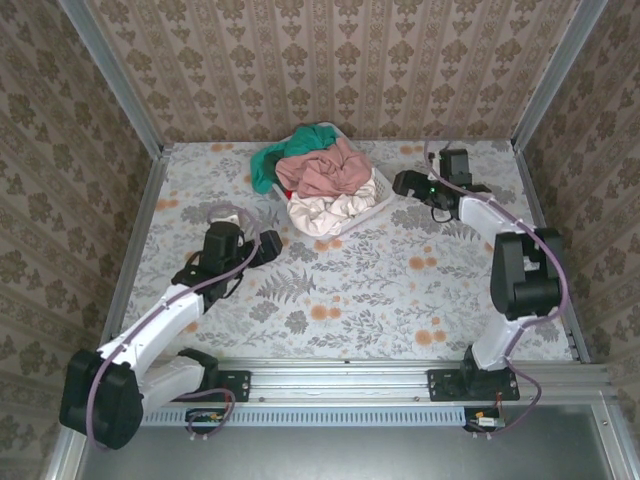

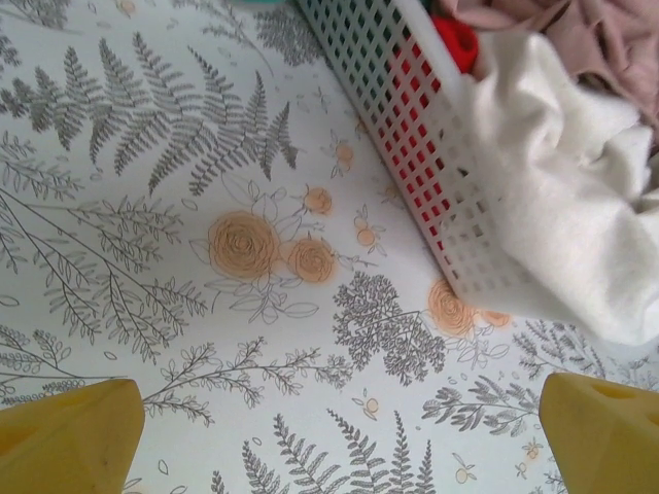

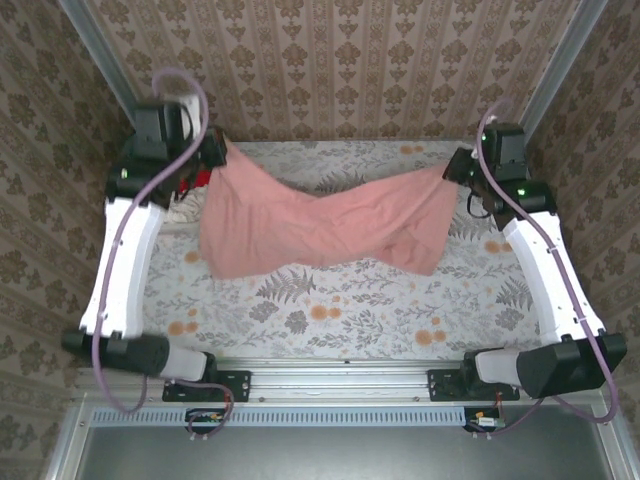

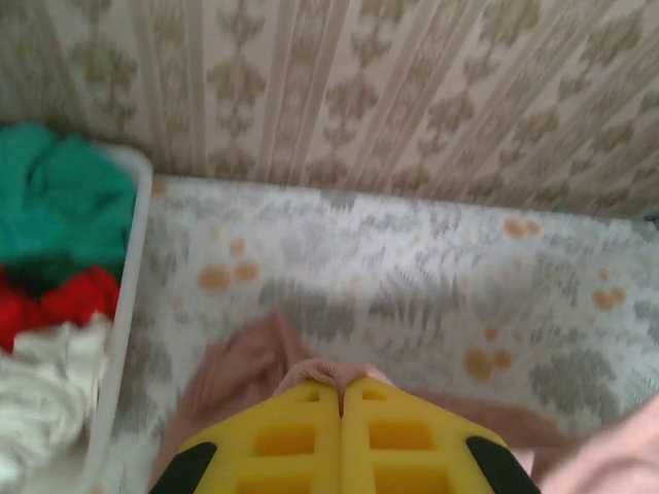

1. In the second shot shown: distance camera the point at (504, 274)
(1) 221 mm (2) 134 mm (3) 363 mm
(1)
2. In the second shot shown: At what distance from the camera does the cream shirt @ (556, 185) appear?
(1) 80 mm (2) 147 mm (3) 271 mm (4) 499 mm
(2)
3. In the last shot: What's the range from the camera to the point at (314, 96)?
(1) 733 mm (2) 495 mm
(2)
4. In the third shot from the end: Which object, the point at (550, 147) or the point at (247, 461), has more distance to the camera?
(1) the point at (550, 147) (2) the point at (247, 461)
(2)
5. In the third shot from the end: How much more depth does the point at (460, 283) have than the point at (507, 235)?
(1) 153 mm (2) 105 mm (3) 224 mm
(2)
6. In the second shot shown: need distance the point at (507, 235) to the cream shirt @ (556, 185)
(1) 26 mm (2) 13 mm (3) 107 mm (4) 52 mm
(1)
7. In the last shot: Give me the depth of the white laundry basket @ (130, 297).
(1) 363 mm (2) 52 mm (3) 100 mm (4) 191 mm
(1)
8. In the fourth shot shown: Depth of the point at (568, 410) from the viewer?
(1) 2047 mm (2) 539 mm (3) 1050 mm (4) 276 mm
(2)
